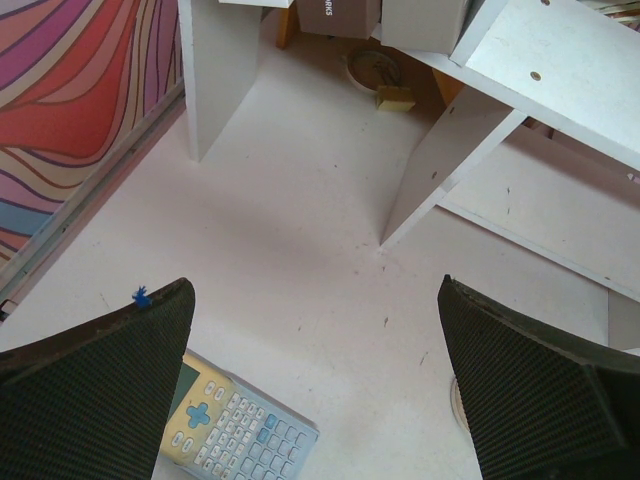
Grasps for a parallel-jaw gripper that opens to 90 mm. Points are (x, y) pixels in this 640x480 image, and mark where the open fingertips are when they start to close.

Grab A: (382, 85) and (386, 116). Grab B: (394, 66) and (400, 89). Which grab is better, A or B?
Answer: A

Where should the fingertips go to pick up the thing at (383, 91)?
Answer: [[391, 84], [393, 121]]

